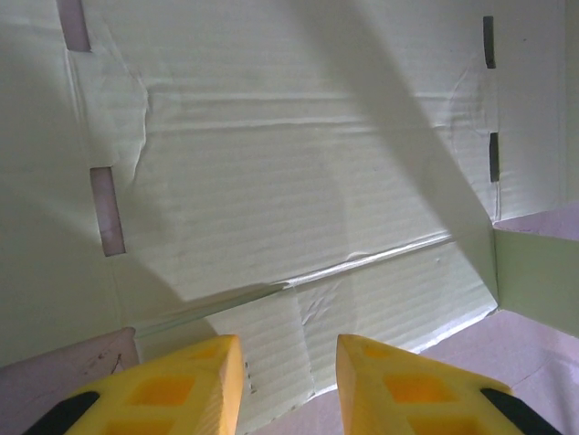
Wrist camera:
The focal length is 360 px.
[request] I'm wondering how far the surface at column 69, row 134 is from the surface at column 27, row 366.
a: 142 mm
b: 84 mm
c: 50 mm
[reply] c
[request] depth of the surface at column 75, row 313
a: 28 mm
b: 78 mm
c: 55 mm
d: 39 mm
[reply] b
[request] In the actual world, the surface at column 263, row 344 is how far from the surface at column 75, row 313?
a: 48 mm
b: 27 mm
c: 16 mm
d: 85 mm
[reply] a
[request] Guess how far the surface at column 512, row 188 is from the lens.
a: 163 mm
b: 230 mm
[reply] a
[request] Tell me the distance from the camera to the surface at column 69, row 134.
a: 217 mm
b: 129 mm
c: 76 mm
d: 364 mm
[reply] c
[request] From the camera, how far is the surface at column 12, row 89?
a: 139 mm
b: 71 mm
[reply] b
